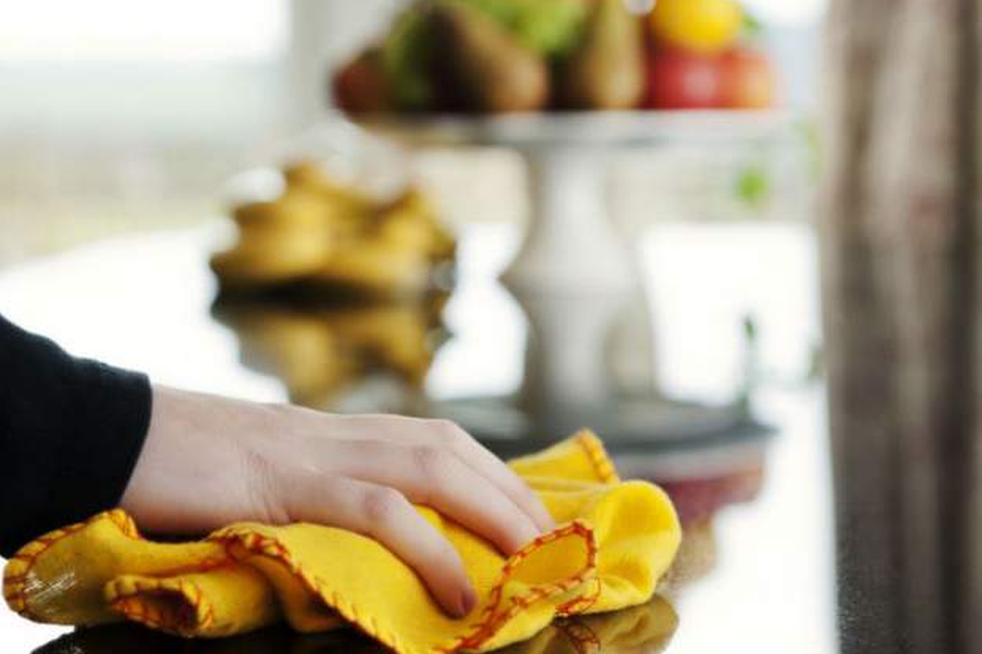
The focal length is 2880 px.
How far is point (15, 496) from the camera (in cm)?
113.9
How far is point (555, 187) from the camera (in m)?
1.979
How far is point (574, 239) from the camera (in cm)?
201.0
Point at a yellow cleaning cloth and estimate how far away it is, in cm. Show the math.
Location: (364, 569)
Edges: (3, 593), (677, 545)
Span in the image = sqrt((677 - 3)^2 + (593 - 545)^2) = 676 px
True span ≈ 26.3 cm
Depth = focal length * true span / span in the image = 2880 * 26.3 / 676 = 112.0 cm
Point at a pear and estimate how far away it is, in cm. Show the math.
Location: (483, 65)
Edges: (427, 22), (543, 106)
Span in the image = sqrt((543 - 427)^2 + (106 - 22)^2) = 143 px
True span ≈ 9.7 cm
Depth = focal length * true span / span in the image = 2880 * 9.7 / 143 = 195.4 cm
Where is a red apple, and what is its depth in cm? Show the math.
Location: (685, 79)
Edges: (649, 73), (725, 86)
Span in the image = sqrt((725 - 649)^2 + (86 - 73)^2) = 77 px
True span ≈ 5.3 cm
Depth = focal length * true span / span in the image = 2880 * 5.3 / 77 = 198.2 cm
